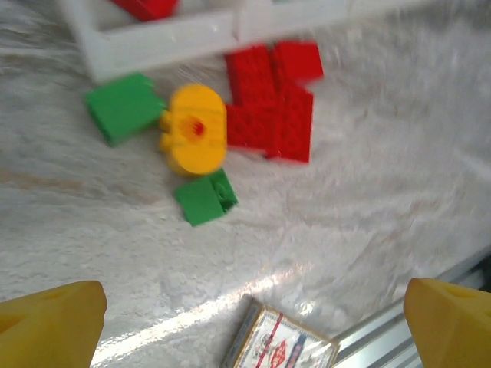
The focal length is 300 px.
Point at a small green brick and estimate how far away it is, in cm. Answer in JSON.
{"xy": [205, 198], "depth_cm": 21.3}
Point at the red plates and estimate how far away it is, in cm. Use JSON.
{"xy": [272, 100], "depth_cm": 25.0}
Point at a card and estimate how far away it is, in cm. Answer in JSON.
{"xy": [280, 347], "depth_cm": 23.7}
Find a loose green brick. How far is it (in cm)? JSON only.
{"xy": [123, 106], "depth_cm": 19.0}
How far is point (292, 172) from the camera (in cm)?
27.5
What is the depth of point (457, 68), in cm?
39.0
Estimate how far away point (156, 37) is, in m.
0.19
